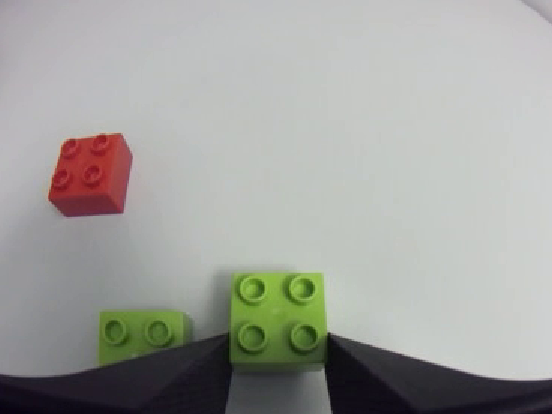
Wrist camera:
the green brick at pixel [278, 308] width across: 3 cm
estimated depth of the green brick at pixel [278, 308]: 11 cm
